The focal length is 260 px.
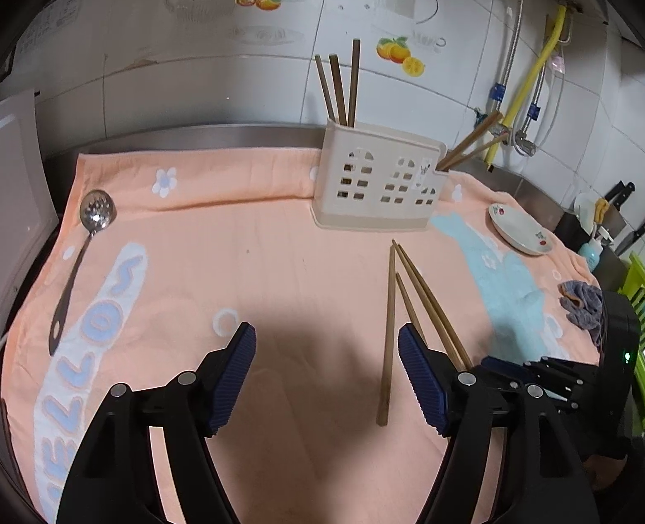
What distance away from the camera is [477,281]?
32.4 cm

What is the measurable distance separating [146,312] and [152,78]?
0.32m

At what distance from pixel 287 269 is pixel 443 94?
1.405 ft

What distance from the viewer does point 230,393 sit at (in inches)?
3.08

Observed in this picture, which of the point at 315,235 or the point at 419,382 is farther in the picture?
the point at 315,235

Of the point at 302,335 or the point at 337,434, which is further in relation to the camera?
the point at 302,335

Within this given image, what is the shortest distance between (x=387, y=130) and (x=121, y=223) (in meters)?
0.41

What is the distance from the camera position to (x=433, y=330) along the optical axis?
0.24 m

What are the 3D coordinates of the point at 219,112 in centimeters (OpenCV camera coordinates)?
(-15.4, -22.2, 30.9)

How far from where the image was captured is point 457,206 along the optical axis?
49.9 centimetres

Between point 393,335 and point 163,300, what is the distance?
0.756ft

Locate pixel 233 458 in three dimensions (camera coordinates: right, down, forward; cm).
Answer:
(-6.2, 13.5, 12.9)

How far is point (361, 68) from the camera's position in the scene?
31.3 centimetres

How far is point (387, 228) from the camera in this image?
1.225 ft

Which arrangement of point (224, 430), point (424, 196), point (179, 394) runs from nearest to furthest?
point (179, 394), point (224, 430), point (424, 196)

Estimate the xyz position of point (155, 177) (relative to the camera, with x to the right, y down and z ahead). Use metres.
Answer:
(-0.247, -0.124, 0.305)

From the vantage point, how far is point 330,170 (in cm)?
29.9

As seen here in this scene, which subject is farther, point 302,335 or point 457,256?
point 457,256

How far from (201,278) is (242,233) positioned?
89mm

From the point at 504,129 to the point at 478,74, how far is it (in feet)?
0.42

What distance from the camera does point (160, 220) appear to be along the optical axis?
0.30 metres

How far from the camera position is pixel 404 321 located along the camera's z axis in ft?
0.82

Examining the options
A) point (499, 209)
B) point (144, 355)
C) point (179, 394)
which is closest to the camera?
point (179, 394)
